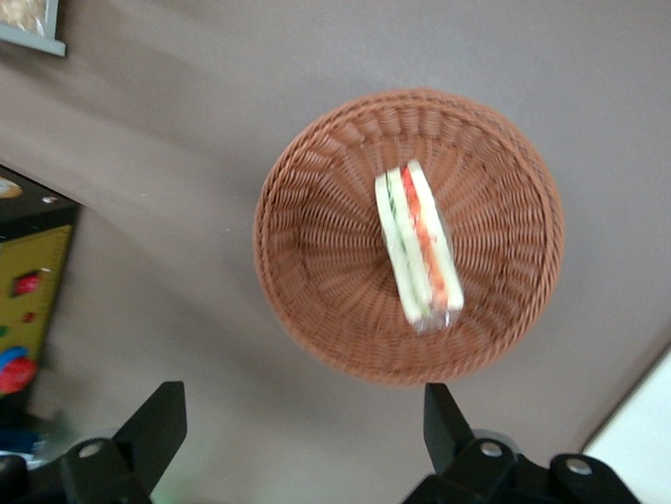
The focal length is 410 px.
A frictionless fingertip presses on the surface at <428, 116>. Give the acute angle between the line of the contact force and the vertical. 60 degrees
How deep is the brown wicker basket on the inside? 47 millimetres
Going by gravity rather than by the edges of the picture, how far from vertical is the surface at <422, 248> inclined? 50 degrees
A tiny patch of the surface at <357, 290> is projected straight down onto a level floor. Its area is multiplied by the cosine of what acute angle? 1 degree
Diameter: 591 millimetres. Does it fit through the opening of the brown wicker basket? nope
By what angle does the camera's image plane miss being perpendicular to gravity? 17 degrees
